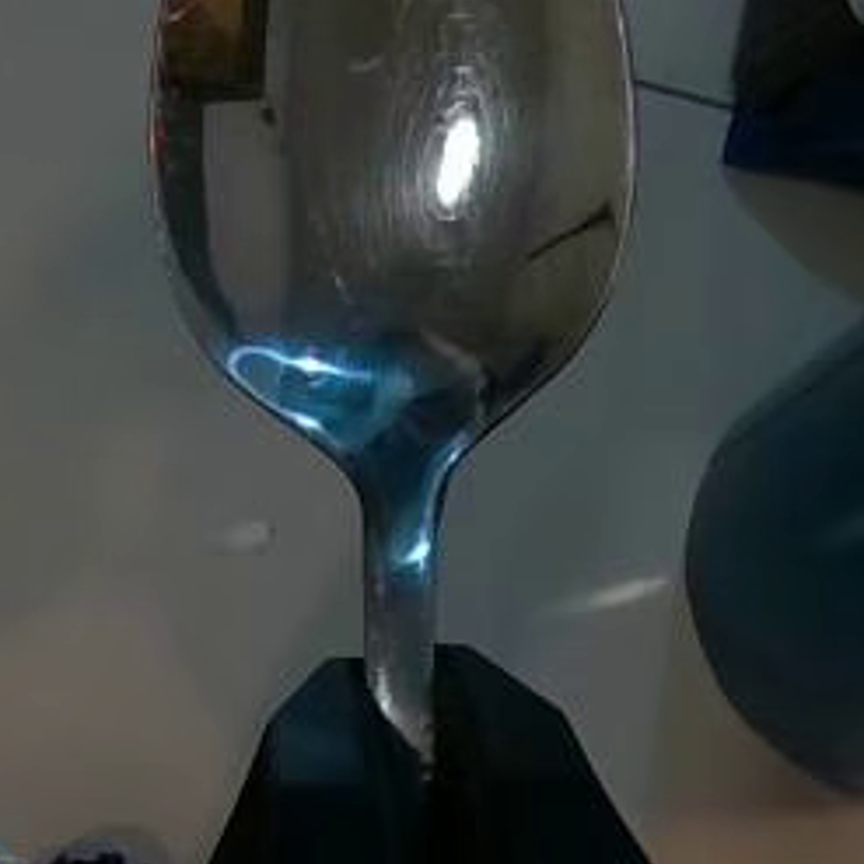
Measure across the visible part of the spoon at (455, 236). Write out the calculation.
Actual size ≈ 3.9 cm
Endpoints: (162, 236), (624, 236)
Apparent size = 624 − 162 = 462 px
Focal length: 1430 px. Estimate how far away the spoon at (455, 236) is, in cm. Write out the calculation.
Distance from the camera = focal length × actual size ÷ apparent size = 1430 × 3.9 ÷ 462 = 12.1 cm
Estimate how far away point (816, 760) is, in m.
0.678
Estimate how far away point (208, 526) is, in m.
0.686
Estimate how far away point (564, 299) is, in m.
0.116
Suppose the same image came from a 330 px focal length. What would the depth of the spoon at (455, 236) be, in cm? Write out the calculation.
Distance from the camera = focal length × actual size ÷ apparent size = 330 × 3.9 ÷ 462 = 2.8 cm
